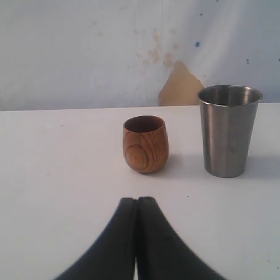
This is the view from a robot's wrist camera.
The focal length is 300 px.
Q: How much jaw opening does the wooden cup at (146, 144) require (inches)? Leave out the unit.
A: 2.8
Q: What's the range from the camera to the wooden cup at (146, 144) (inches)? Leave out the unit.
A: 17.5
